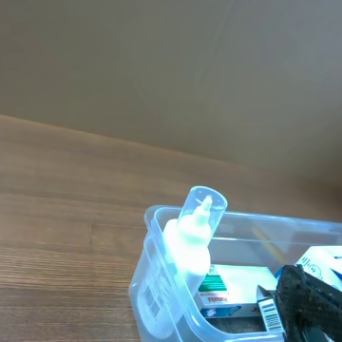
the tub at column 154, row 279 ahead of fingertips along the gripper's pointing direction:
12.1 centimetres
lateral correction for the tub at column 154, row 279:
right
